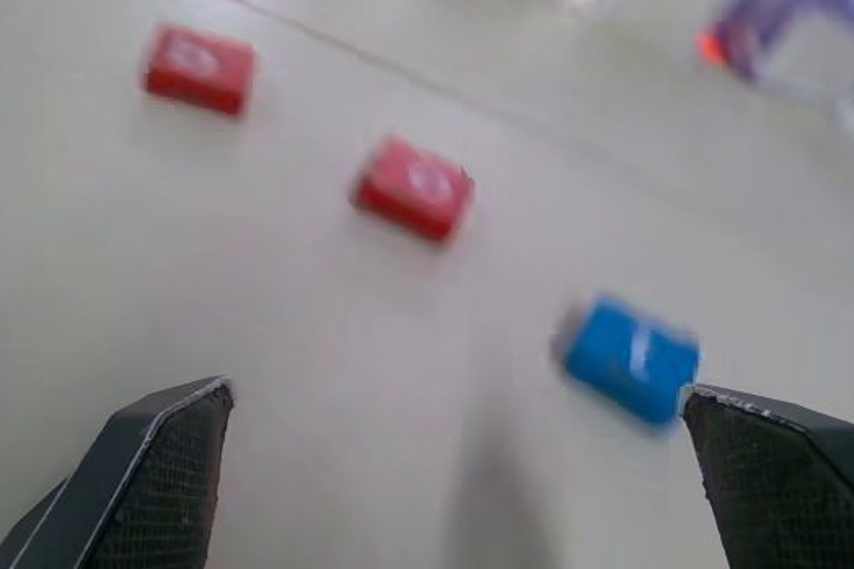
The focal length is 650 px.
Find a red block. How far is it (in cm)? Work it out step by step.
Position in the image: (196, 67)
Opposite edges: (150, 56), (249, 82)
Apparent size = √((249 - 150)² + (82 - 56)²) = 102 px
True size ≈ 3.0 cm
Depth = focal length · true size / apparent size = 650 · 3.0 / 102 = 19.1 cm
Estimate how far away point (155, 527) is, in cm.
7.1
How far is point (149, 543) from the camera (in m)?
0.07
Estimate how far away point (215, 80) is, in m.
0.19
